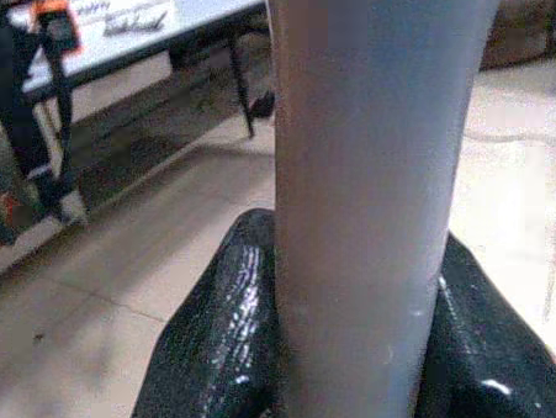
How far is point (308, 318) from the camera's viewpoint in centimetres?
6.3

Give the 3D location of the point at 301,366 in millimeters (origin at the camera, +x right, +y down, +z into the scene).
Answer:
(3, 21, 67)

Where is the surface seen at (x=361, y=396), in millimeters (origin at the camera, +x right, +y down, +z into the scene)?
(11, 24, 65)

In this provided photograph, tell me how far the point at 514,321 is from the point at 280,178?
3.4 cm

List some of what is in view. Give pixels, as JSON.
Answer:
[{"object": "thin grey broom handle", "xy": [369, 137]}]

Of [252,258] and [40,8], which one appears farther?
[40,8]

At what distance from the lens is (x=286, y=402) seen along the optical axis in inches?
2.78

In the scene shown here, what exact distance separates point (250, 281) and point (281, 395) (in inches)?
0.70

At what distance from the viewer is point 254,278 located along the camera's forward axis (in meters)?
0.065

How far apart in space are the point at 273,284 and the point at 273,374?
12 millimetres

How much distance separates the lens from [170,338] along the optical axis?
0.063 metres

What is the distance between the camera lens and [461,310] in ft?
0.206

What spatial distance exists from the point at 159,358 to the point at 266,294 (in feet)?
0.049

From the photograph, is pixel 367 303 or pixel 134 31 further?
pixel 134 31

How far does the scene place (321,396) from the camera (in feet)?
0.218

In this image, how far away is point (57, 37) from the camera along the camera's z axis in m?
0.803

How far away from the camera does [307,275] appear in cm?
6.1
